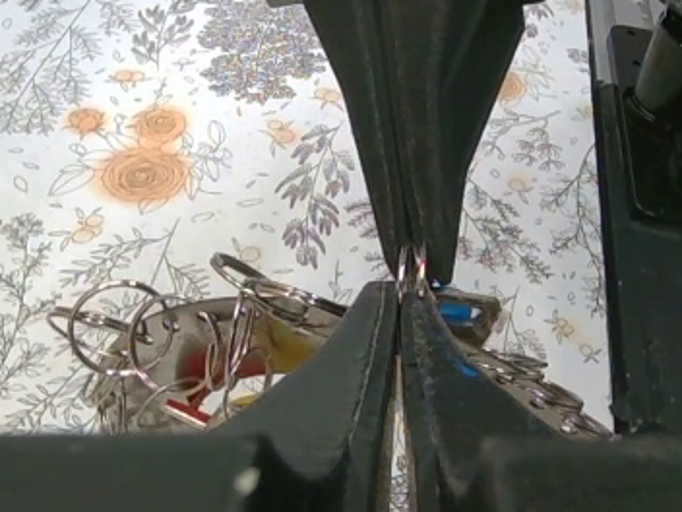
Which is nearer to the camera, would you say: the spot at pixel <655, 160> or the spot at pixel <361, 406>? Format: JSON
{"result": "spot at pixel <361, 406>"}

How far does the spot at pixel <539, 251> lie from the point of view of this shot, in cm? Format: JSON
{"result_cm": 37.1}

Is the distance from the camera to the spot at pixel <551, 255> greater than the distance to the spot at pixel <396, 495>? Format: JSON
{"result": true}

The spot at pixel <233, 241> — depth, in cm? Format: JSON
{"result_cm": 36.3}

Find the depth of the spot at pixel <394, 105>. Answer in cm. Format: JSON
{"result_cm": 14.9}

Say how far the spot at pixel <655, 160> is from the spot at pixel <233, 241>. Answer in cm. Format: JSON
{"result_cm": 24.0}

Estimate the real-world distance between the spot at pixel <361, 406> and the spot at pixel <394, 105>. Answer in cm. Format: JSON
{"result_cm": 7.8}

